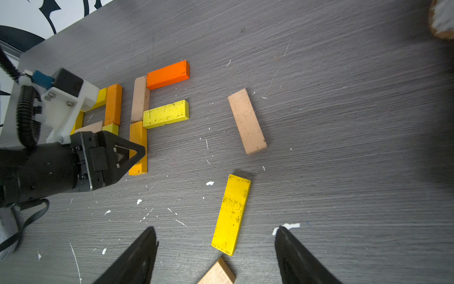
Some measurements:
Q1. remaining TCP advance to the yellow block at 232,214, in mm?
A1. 85mm

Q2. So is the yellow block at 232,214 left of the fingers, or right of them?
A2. Right

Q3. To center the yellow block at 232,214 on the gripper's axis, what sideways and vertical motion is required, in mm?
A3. 16mm right and 82mm down

